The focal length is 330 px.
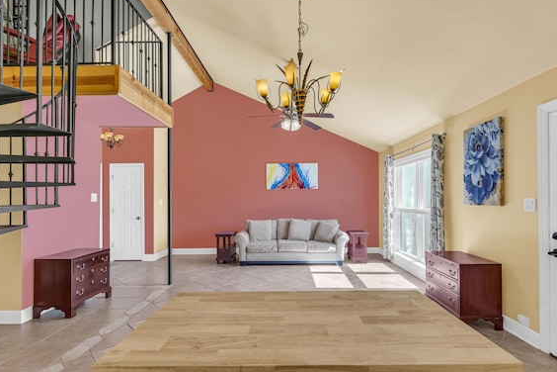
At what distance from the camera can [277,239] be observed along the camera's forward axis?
6.95 m

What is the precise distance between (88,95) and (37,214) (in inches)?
62.4

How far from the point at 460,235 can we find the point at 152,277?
4.65 meters

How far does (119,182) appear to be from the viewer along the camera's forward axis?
7.09 metres

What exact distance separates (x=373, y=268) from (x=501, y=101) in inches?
142

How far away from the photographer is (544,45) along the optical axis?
2.52 metres

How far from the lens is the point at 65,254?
3956mm

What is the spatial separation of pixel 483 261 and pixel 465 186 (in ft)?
3.06

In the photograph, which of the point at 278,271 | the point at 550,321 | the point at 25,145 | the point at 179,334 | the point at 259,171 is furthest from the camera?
the point at 259,171

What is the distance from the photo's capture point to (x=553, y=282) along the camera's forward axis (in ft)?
8.84

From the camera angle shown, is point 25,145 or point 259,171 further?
point 259,171

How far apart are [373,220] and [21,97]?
6803mm

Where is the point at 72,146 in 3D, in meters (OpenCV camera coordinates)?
(-1.63, -0.31, 2.69)

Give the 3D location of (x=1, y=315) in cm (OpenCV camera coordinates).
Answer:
(-291, 136, 358)

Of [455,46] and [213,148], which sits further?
[213,148]

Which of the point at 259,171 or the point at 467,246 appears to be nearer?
the point at 467,246

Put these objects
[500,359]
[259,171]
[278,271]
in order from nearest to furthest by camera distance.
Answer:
[500,359]
[278,271]
[259,171]

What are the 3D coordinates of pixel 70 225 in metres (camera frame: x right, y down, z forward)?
(-2.66, 0.50, 4.35)

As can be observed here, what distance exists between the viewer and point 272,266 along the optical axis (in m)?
6.32

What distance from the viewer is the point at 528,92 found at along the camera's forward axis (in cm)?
298

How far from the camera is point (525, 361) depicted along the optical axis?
102 inches

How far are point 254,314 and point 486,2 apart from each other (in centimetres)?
269

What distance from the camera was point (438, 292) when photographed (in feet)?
12.2
